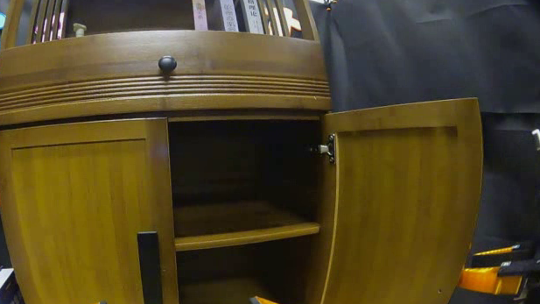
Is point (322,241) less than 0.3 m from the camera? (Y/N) N
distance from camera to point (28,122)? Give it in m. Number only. 0.293
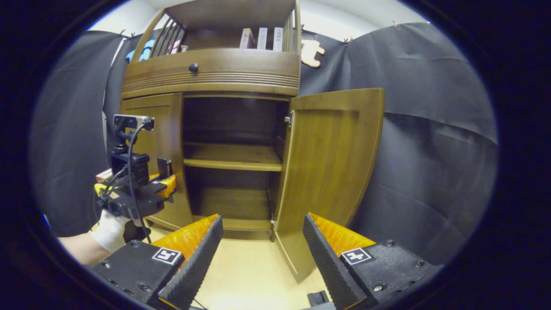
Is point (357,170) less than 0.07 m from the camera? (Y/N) N
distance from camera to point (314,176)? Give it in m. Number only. 0.291
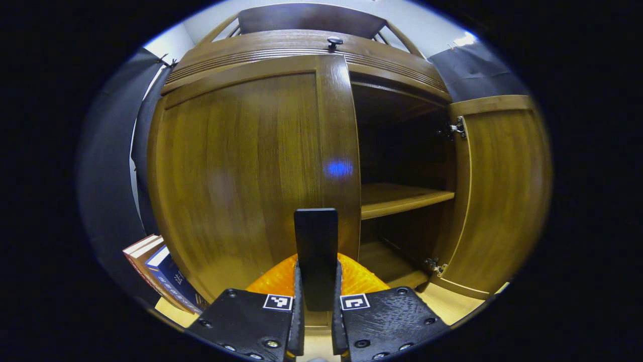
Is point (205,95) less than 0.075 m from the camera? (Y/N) N
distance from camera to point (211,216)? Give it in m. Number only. 0.141
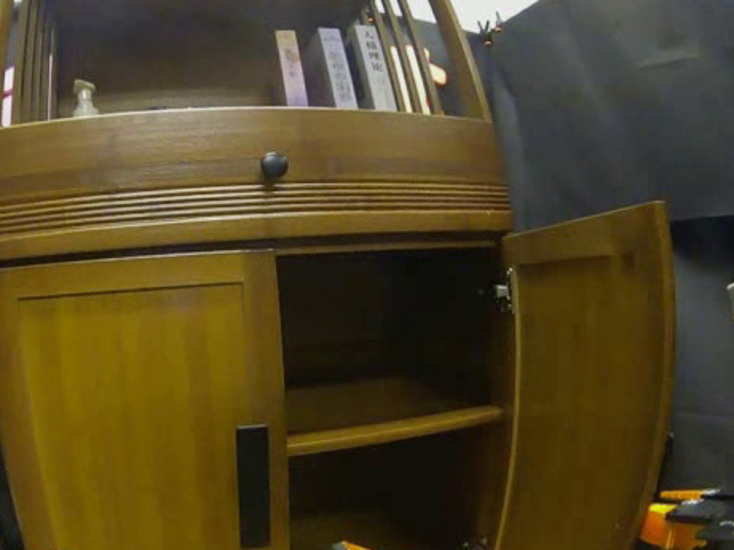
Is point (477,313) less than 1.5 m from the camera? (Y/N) Y
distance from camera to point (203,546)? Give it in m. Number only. 0.447
